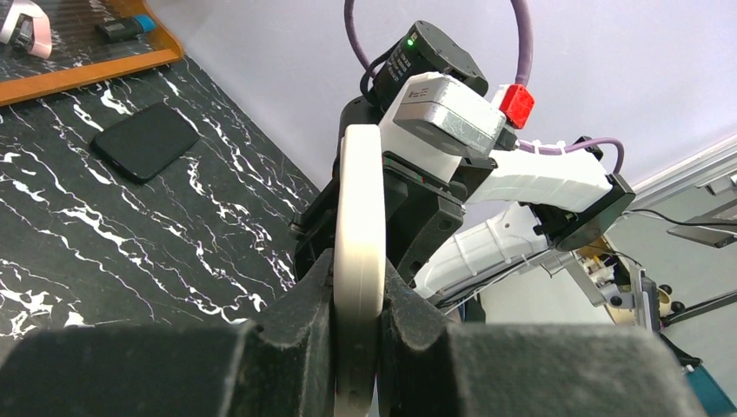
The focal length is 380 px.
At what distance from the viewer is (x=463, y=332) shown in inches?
1.34

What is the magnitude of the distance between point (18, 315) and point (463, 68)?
0.397m

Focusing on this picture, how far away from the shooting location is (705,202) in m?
0.705

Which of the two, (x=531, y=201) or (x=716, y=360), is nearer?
(x=531, y=201)

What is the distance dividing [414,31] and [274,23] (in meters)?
0.525

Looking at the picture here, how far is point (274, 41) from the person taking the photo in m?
0.693

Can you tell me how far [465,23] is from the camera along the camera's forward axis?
0.634 meters

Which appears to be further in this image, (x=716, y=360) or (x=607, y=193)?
(x=716, y=360)

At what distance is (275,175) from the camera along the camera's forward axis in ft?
2.281

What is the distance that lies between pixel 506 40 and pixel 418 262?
558mm

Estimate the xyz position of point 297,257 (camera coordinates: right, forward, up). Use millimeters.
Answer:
(-44, 257, -31)

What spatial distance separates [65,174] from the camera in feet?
1.303

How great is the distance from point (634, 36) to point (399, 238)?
0.635m

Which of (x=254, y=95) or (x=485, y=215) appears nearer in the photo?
(x=254, y=95)

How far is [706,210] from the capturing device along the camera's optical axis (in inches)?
27.93

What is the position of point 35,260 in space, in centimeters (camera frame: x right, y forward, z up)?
(-29.6, 33.6, -4.3)

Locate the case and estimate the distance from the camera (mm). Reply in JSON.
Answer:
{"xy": [359, 200], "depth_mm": 97}

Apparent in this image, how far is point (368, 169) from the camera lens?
106 mm
